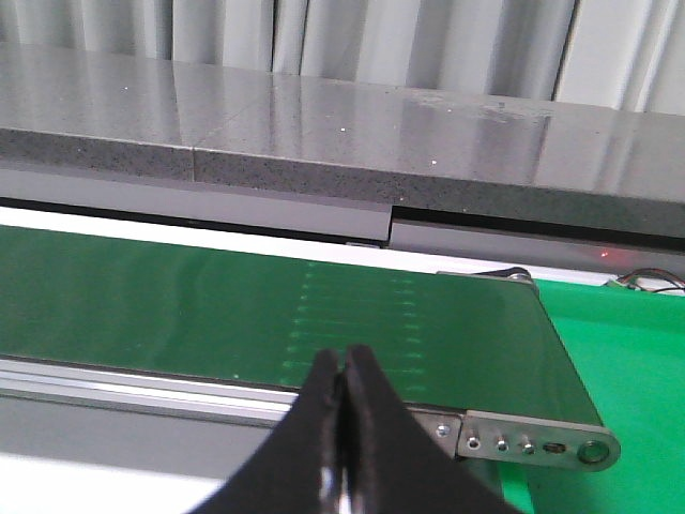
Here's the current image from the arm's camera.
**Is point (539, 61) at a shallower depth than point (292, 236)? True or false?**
false

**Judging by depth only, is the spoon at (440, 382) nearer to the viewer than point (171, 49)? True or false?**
can't see any spoon

